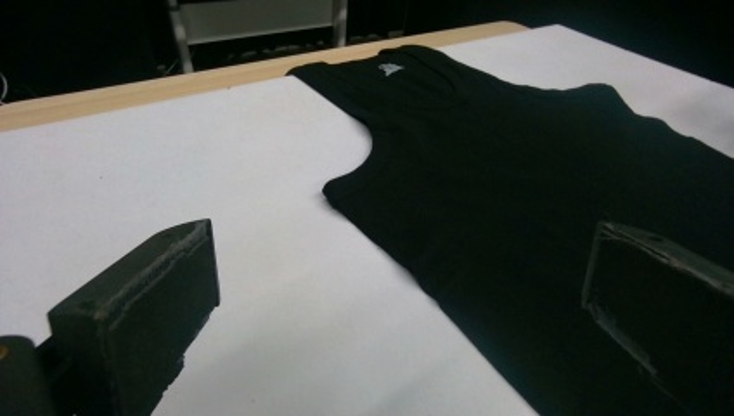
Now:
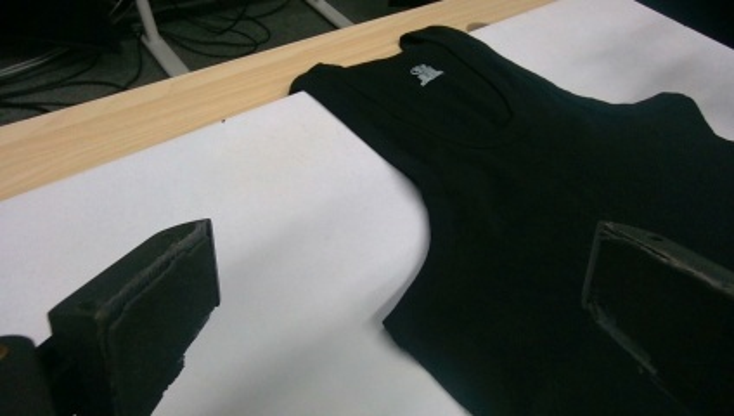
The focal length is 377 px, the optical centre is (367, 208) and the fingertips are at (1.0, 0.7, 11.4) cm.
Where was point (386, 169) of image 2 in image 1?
[347, 118]
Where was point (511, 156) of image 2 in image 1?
[449, 115]
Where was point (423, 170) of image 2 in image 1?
[374, 117]
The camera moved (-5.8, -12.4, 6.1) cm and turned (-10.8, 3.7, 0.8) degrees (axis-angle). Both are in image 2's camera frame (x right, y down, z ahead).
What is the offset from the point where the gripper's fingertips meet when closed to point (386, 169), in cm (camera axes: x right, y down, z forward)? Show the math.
Match in image 1: (347, 118)
Lens distortion: small
With the camera's turn undone = (347, 118) rotated by (10.8, -3.7, -0.8) degrees = (318, 38)
Disparity in y = 38 - 169 = -131 px
Pixels from centre = 38 - 208 = -170 px
Depth = (focal length * move down - pixels from centre * move ahead) / disparity = (377 * (-12.4) - (-170) * 6.1) / (-131) = (-4674.8 - (-1037)) / (-131) = -3637.8 / (-131) = 27.8 cm
Right of the camera = (x - centre x) * depth / focal length = (386 - 367) * 27.8 / 377 = 1.4 cm
Down from the camera = (y - centre y) * depth / focal length = (169 - 208) * 27.8 / 377 = -2.9 cm
From the fingertips = (right, down, depth) - fingertips = (1.4, -2.9, 27.8) - (1.0, 0.7, 11.4) = (0.4, -3.6, 16.4) cm
If I closed now, would that point be between the fingertips? no
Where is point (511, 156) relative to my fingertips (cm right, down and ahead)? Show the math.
Match in image 1: (449, 115)
Lens distortion: small
With the camera's turn undone = (449, 115) rotated by (10.8, -3.7, -0.8) degrees = (427, 36)
Disparity in y = 36 - 156 = -120 px
Pixels from centre = 36 - 208 = -172 px
Depth = (focal length * move down - pixels from centre * move ahead) / disparity = (377 * (-12.4) - (-172) * 6.1) / (-120) = (-4674.8 - (-1049.2)) / (-120) = -3625.6 / (-120) = 30.2 cm
Right of the camera = (x - centre x) * depth / focal length = (511 - 367) * 30.2 / 377 = 11.5 cm
Down from the camera = (y - centre y) * depth / focal length = (156 - 208) * 30.2 / 377 = -4.2 cm
From the fingertips = (right, down, depth) - fingertips = (11.5, -4.2, 30.2) - (1.0, 0.7, 11.4) = (10.5, -4.9, 18.8) cm
If I closed now, would that point be between the fingertips? no
